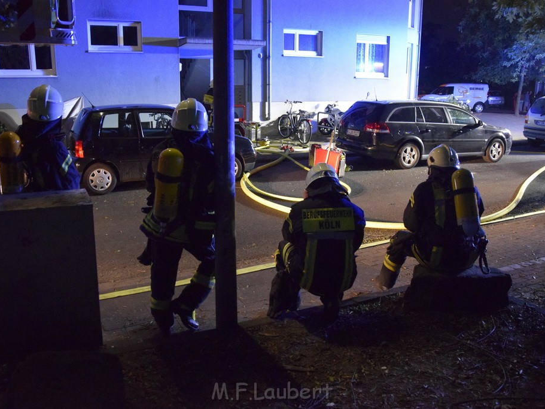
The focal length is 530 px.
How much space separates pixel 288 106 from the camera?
18.4m

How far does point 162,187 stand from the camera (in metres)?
3.79

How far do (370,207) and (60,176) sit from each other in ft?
19.1

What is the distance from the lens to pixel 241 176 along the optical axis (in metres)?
11.1

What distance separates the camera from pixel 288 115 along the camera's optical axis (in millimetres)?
17501

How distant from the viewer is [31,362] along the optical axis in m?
3.55

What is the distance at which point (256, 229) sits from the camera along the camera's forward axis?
7918 millimetres

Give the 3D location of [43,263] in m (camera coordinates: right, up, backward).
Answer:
(-1.55, -0.40, -3.59)

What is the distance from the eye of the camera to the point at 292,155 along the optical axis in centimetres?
1492

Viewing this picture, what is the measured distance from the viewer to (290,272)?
4.20 metres

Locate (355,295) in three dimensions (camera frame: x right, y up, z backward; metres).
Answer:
(0.86, -0.94, -5.50)

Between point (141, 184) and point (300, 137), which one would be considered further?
point (300, 137)

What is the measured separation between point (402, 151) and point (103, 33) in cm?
898

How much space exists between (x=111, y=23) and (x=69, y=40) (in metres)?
8.76

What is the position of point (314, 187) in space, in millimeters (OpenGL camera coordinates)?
(328, 129, -4090)

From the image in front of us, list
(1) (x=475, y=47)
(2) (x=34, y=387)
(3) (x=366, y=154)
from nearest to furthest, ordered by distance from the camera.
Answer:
(2) (x=34, y=387) < (3) (x=366, y=154) < (1) (x=475, y=47)

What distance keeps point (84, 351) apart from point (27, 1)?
4.49 meters

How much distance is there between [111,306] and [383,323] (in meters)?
2.56

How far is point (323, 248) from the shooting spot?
3.99 m

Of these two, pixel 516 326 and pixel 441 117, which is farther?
pixel 441 117

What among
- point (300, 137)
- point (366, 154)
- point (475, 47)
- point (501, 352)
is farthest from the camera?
point (475, 47)

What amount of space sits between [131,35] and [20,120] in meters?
3.97
